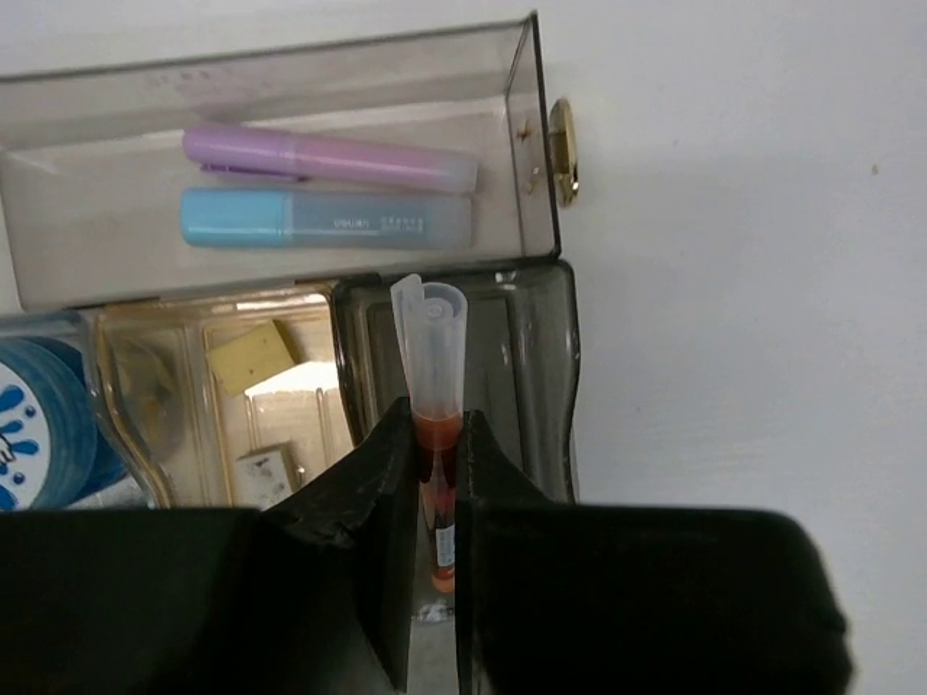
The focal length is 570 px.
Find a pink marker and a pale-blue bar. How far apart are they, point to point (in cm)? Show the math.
Pink marker: pixel (333, 155), depth: about 22.4 cm
Pale-blue bar: pixel (328, 219), depth: about 23.0 cm
Offset in the image plane: about 2.4 cm
Depth offset = 23.0 - 22.4 = 0.6 cm
Straight-line distance = sqrt(offset in the image plane^2 + depth offset^2) = sqrt(2.4^2 + 0.6^2) = 2.5 cm
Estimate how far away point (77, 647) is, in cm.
2.9
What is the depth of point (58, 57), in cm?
23.8
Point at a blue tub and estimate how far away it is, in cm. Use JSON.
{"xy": [29, 422], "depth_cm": 17.5}
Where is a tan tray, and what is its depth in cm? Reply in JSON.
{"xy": [158, 422], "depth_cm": 22.7}
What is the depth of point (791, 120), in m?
0.249
